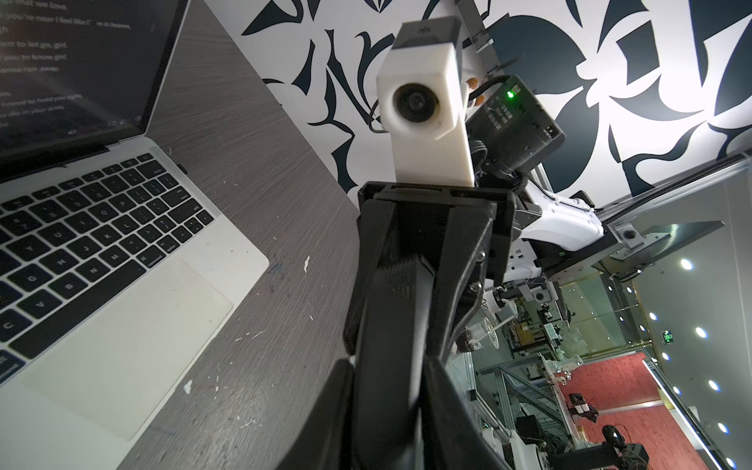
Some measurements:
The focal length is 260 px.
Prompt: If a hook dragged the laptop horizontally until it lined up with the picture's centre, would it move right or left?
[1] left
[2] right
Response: [2]

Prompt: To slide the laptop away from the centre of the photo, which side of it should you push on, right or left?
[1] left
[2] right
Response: [2]

